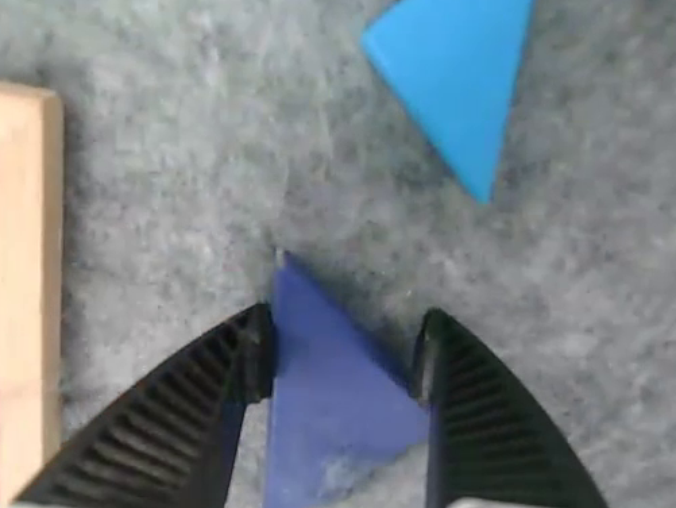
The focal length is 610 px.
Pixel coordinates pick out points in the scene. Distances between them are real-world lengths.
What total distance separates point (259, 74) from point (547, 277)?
0.064 meters

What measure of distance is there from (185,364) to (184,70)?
0.049 meters

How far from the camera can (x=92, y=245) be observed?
113 millimetres

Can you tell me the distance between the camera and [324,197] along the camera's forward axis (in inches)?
4.33

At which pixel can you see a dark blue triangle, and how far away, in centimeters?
(329, 411), 12.0 centimeters

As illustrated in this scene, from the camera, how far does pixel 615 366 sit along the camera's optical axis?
126 millimetres

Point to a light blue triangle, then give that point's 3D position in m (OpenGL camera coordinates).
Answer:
(464,54), at (0.019, 0.030, -0.092)

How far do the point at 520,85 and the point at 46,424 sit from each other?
11.0 centimetres

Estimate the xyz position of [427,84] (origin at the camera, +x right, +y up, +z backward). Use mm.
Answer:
(14, 26, -94)

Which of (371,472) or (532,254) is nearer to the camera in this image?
(532,254)

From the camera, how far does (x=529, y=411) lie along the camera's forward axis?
97mm

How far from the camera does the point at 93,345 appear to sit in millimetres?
123

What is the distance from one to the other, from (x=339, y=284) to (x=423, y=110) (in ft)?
0.125

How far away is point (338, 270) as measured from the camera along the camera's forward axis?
116 millimetres

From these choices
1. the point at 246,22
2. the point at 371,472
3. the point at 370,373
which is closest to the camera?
the point at 246,22

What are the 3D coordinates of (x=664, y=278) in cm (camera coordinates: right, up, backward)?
(6.0, -0.4, -11.8)

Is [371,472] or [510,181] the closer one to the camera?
[510,181]

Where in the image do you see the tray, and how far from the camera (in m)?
(23, 284), 0.106 m

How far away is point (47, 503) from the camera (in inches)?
3.05

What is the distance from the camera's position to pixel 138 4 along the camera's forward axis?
95mm
